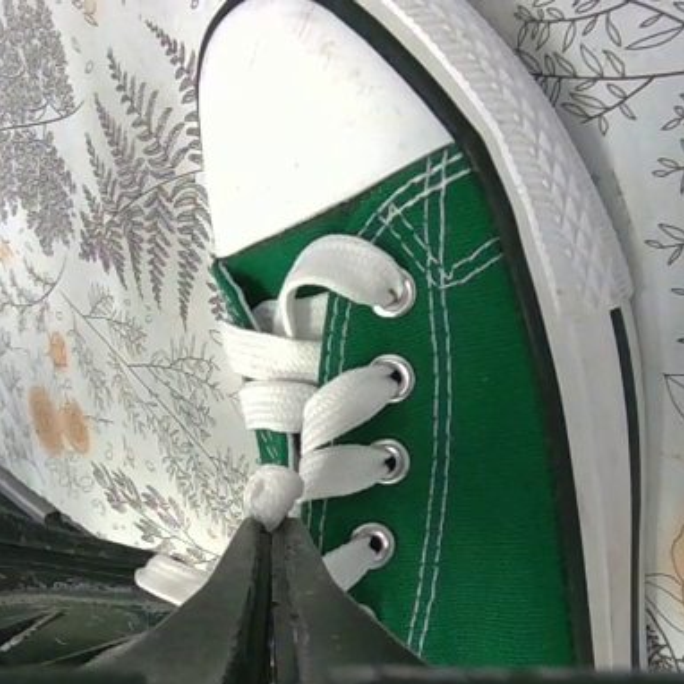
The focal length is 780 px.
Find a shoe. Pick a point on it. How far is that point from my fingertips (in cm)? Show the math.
Where the fingertips would meet: at (273, 534), depth: about 14.9 cm
Shoe: at (419, 269), depth: about 14.7 cm
Ahead = object depth - fingertip depth = 14.7 - 14.9 = -0.2 cm
Right of the fingertips: about 2.8 cm
Down from the fingertips: about -5.0 cm
Distance = sqrt(ahead^2 + right^2 + down^2) = sqrt((-0.2)^2 + 2.8^2 + (-5.0)^2) = 5.7 cm
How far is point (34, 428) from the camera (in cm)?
43.9
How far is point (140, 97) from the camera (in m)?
0.266
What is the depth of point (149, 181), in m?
0.276
